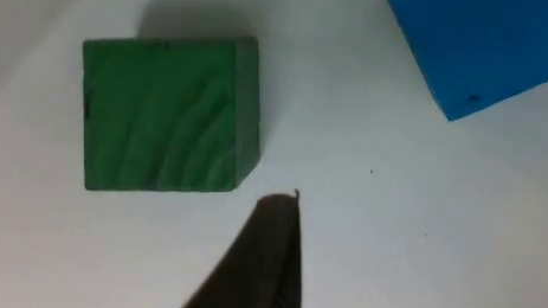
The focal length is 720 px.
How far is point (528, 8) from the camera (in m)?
0.228
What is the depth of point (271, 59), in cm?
28.1
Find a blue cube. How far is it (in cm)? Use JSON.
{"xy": [487, 14], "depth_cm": 22.8}
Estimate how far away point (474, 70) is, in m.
0.229
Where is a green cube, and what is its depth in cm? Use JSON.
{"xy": [171, 104], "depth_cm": 23.3}
